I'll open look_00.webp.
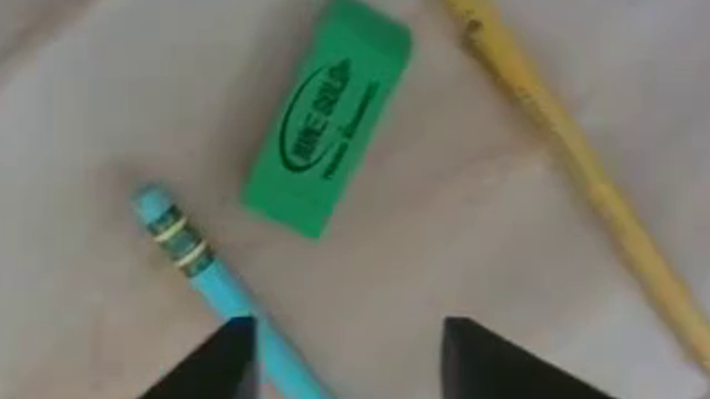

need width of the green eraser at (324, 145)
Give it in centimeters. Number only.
2.0
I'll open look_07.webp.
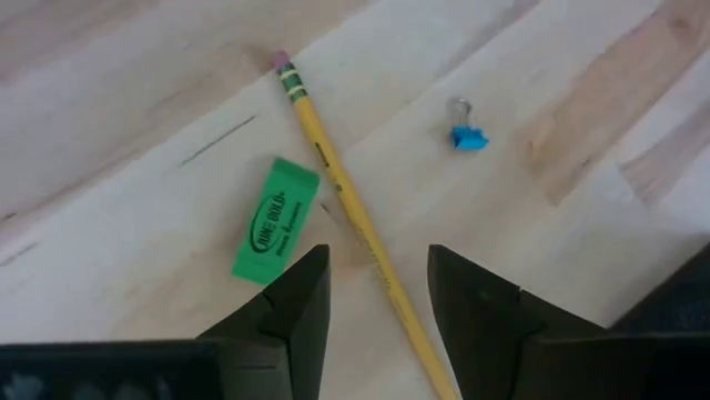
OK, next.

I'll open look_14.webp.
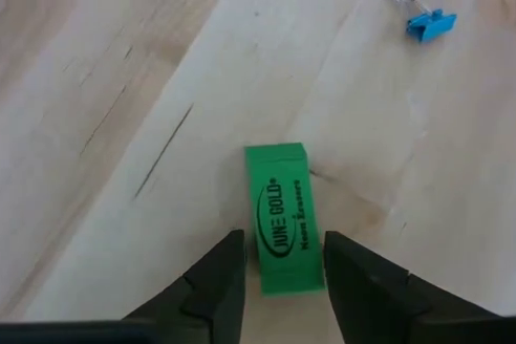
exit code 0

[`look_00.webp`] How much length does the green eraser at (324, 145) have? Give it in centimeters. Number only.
4.9
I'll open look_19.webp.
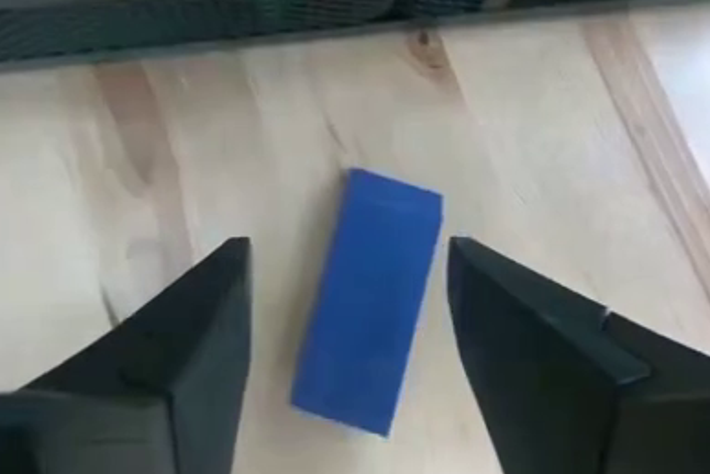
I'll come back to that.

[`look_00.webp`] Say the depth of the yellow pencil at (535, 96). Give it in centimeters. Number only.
16.4
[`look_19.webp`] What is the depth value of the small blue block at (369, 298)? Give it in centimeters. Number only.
11.7
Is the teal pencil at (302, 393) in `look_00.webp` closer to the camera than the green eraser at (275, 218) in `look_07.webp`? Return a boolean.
false
